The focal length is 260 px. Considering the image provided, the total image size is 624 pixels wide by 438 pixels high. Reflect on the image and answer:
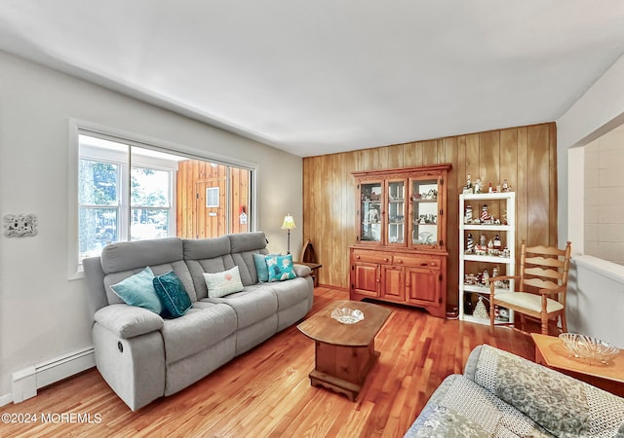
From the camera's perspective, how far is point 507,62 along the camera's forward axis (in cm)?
196

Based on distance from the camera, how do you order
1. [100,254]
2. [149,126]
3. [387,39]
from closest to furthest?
[387,39] < [100,254] < [149,126]

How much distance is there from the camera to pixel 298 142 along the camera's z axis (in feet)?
13.6

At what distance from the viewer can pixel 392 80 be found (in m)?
2.23

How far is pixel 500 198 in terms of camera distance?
328cm

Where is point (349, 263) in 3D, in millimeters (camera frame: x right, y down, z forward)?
(607, 717, 4277)

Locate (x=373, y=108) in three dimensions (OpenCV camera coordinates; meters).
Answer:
(0.66, -1.18, 2.82)

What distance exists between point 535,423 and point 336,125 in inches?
121

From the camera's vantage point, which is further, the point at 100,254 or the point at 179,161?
the point at 179,161

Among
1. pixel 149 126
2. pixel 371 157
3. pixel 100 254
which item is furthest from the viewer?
pixel 371 157

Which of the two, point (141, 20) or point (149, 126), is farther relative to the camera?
point (149, 126)

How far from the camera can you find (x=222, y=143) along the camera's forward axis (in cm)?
358

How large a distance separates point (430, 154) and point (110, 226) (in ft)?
13.5

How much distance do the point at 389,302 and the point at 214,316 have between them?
8.94 ft

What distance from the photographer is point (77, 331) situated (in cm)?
224

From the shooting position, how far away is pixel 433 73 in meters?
2.12

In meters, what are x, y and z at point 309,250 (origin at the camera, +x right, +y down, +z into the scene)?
(-0.05, 0.60, 5.02)

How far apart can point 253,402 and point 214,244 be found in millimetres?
1771

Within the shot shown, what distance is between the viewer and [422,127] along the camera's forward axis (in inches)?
134

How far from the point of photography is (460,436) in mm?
892

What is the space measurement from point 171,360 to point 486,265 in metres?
3.77

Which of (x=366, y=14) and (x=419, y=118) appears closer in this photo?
(x=366, y=14)

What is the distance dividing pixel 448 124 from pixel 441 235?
142 cm
